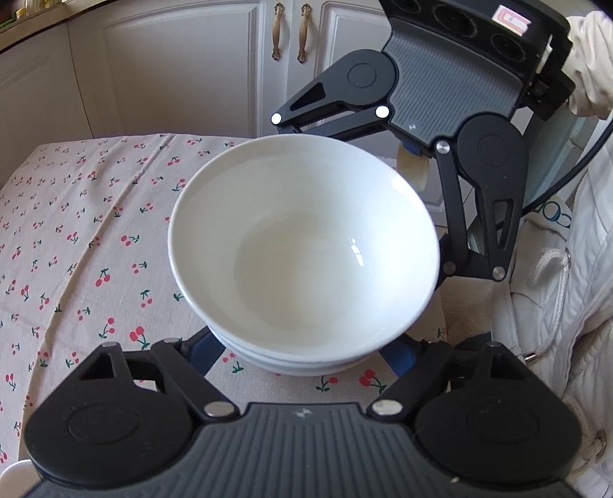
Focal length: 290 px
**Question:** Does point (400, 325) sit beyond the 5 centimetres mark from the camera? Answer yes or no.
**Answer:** yes

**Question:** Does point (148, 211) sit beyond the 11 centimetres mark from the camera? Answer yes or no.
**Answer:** yes

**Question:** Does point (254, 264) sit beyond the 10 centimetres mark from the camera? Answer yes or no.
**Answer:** yes

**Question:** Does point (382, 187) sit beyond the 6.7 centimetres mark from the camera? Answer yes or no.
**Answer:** yes

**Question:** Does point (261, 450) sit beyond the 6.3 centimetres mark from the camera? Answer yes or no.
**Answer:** no

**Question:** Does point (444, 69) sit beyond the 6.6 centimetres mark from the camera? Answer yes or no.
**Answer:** yes

